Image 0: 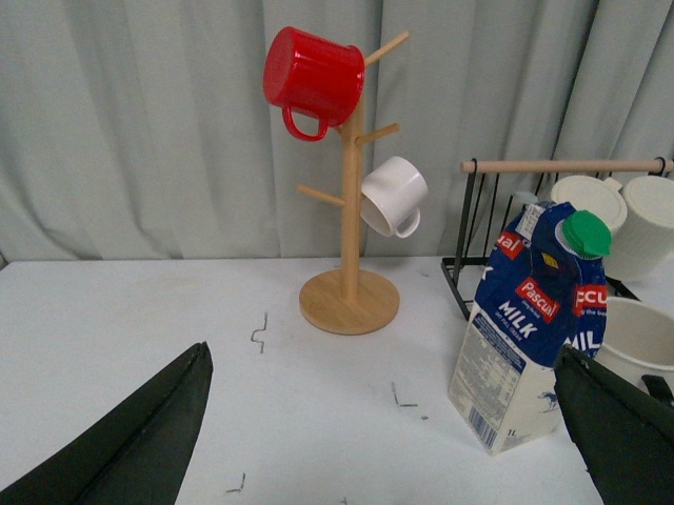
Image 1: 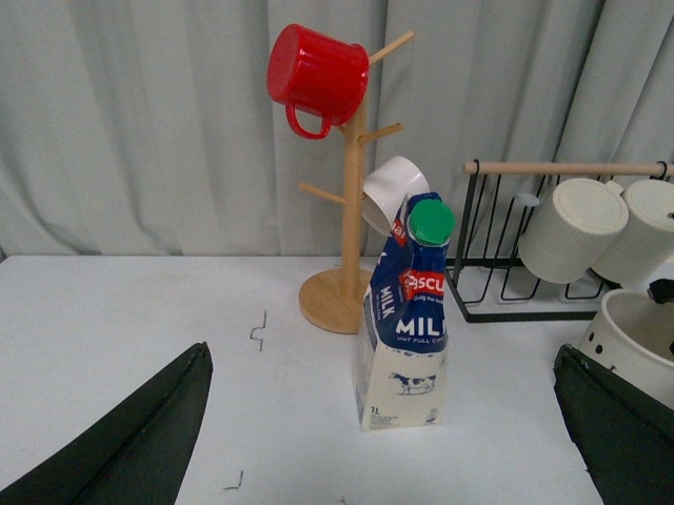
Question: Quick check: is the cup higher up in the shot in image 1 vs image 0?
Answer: yes

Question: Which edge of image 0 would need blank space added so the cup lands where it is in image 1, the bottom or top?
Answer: bottom

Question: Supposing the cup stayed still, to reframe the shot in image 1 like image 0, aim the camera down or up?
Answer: up

